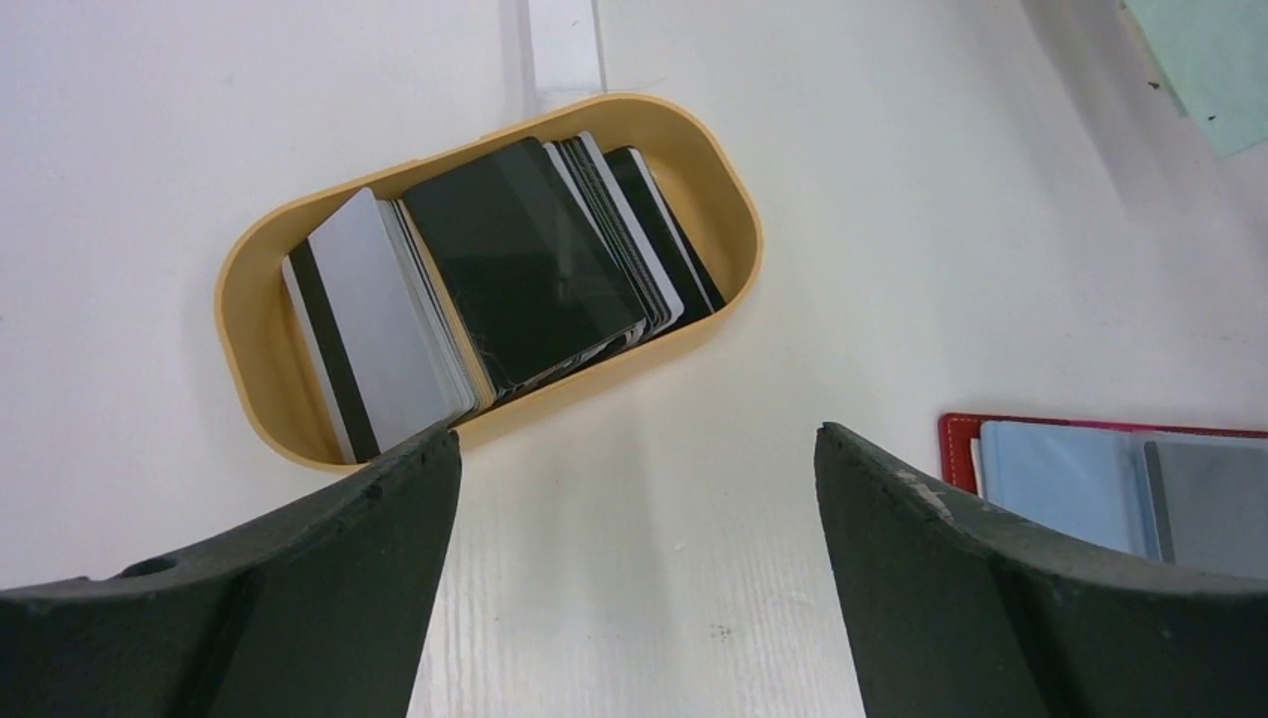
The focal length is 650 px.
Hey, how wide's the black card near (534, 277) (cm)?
Best guess: 5.5 cm.

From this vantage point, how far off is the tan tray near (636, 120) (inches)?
Roughly 10.4 in.

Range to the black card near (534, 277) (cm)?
22.9 cm, roughly.

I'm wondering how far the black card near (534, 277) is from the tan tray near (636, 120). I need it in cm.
About 8.4 cm, straight-line.

